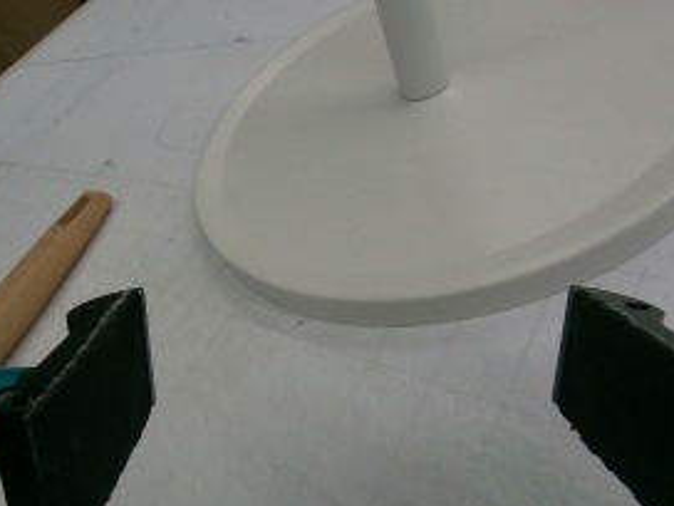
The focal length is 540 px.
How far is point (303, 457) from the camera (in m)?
0.146
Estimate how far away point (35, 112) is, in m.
0.425
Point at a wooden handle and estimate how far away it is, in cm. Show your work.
Pixel: (3, 318)
Edge pixels: (10, 271), (46, 301)
Apparent size = sqrt((46 - 10)**2 + (301 - 271)**2) = 47 px
Physical size ~ 2.1 cm
Depth = focal length * physical size / apparent size = 540 * 2.1 / 47 = 24.1 cm
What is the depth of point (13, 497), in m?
0.065
